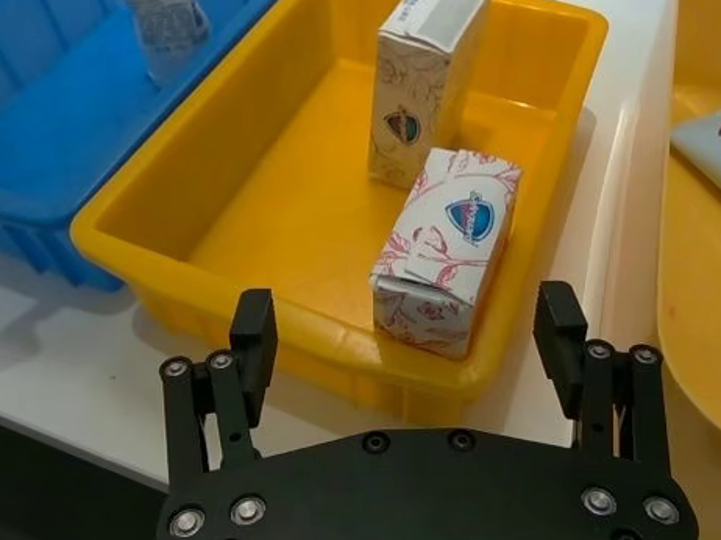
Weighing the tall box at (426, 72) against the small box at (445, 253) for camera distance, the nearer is the small box.
